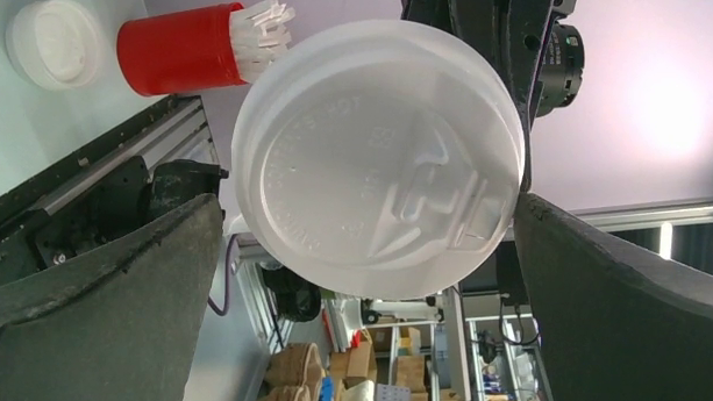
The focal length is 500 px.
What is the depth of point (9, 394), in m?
0.063
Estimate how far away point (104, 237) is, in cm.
54.6
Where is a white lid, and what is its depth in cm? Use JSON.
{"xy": [377, 138], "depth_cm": 13.5}
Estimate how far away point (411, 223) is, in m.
0.146
